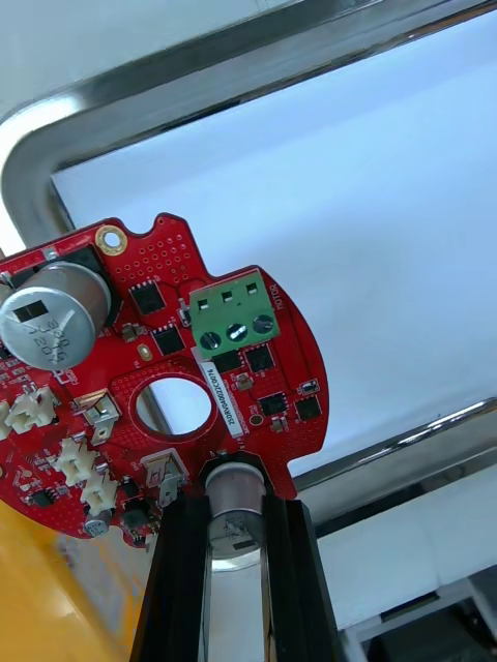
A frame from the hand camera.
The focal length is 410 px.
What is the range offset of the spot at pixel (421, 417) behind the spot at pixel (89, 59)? 6.9 centimeters
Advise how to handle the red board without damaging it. hold it gently by its edges
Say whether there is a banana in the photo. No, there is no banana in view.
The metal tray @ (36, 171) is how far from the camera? 18.0 centimeters
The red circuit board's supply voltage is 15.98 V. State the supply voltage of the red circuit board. 15.98 V
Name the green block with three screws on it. a screw terminal block
